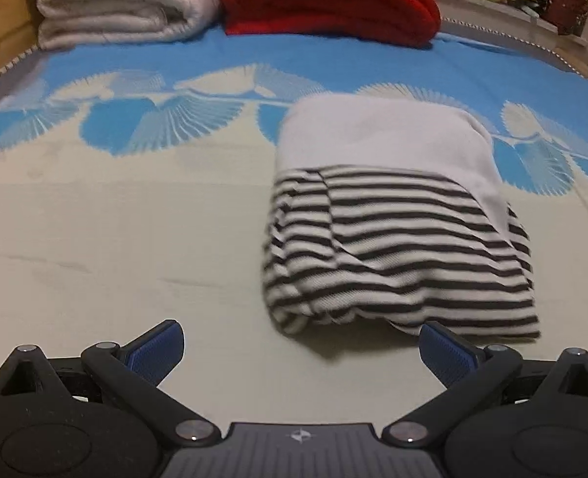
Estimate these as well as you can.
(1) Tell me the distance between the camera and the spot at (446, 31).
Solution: 101.5 centimetres
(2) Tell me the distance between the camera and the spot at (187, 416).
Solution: 6.5 centimetres
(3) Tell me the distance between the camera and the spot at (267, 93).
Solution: 56.7 centimetres
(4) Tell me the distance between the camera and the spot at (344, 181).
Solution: 29.7 centimetres
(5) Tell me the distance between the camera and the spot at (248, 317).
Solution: 29.2 centimetres
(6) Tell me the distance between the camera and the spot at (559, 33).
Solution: 110.7 centimetres
